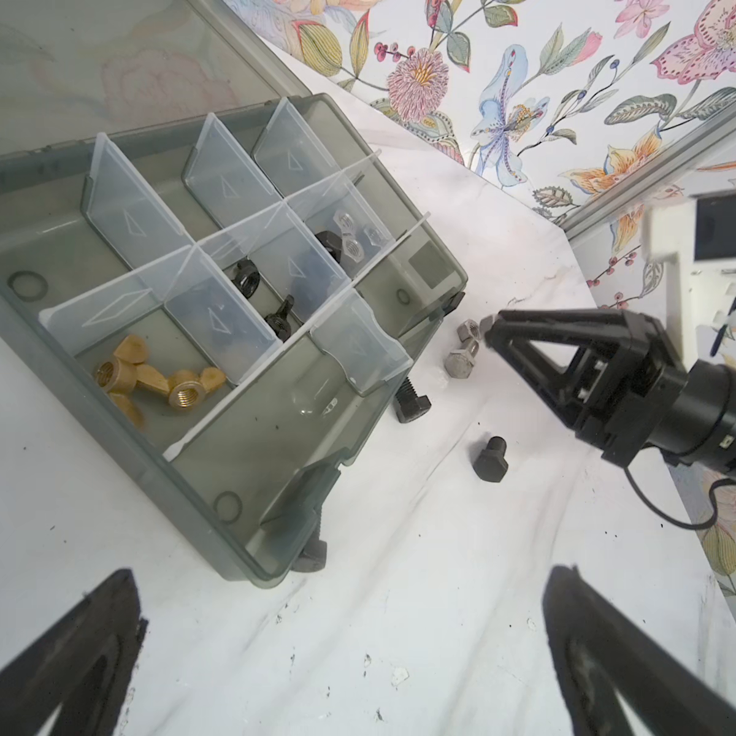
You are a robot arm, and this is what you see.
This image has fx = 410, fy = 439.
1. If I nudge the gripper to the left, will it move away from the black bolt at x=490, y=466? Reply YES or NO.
YES
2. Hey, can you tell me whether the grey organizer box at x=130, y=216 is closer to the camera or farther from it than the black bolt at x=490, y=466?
closer
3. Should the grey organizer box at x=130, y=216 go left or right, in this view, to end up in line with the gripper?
right
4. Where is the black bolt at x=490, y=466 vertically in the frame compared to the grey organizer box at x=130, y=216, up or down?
down
